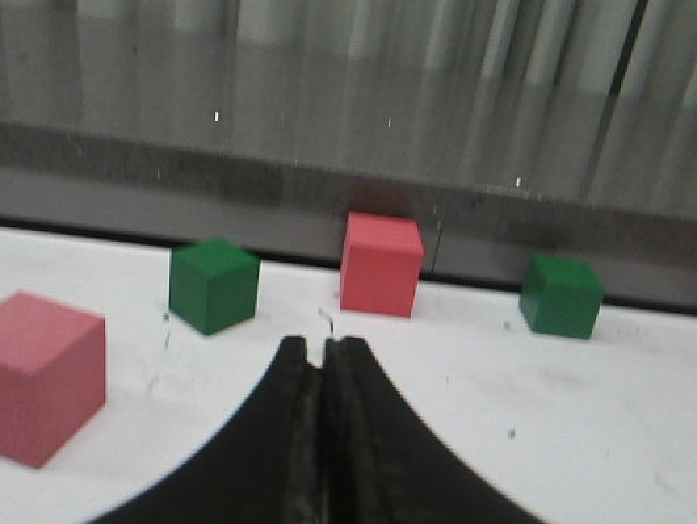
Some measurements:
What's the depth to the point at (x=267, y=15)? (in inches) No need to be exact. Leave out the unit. 42
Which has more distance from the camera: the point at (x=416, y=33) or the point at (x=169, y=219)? point at (x=416, y=33)
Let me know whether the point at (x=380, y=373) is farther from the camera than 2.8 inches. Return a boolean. true
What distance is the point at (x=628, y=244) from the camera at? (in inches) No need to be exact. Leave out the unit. 23
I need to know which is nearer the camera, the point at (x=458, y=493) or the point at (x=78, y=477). point at (x=458, y=493)
